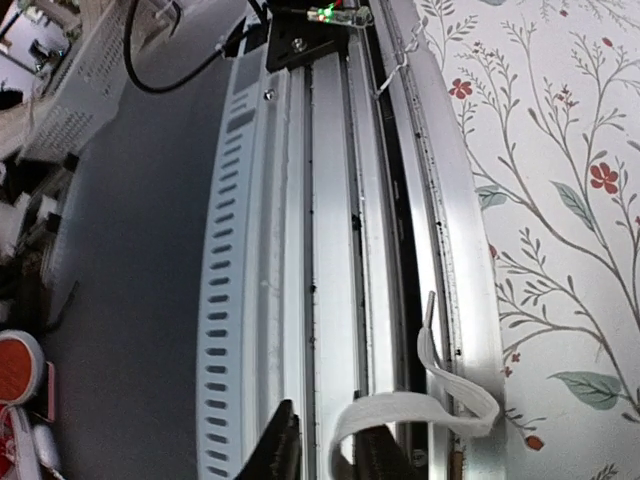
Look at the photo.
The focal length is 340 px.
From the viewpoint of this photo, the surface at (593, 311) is 11cm away.
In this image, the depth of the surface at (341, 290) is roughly 17cm.
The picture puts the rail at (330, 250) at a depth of 18cm.
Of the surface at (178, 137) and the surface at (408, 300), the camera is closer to the surface at (408, 300).
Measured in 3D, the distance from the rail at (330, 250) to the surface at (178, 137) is 21cm.
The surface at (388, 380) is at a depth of 14cm.
